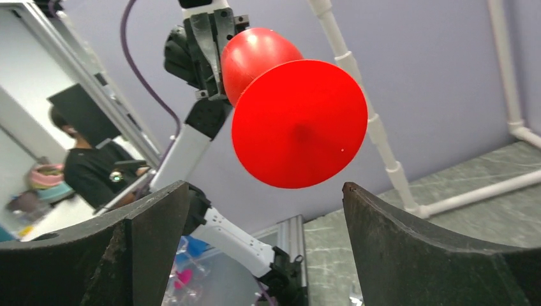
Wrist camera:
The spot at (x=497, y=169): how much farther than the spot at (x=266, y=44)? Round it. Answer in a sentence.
The front-to-back separation from the spot at (x=266, y=44) back to the spot at (x=497, y=169) is 50 cm.
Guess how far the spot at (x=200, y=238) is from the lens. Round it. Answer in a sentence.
In camera coordinates, the spot at (x=200, y=238) has a depth of 59 cm.
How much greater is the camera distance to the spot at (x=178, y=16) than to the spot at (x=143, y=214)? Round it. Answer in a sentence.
Seen from the camera, the spot at (x=178, y=16) lies further off than the spot at (x=143, y=214) by about 63 cm.
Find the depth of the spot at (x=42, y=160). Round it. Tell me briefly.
The scene depth at the spot at (x=42, y=160) is 283 cm.
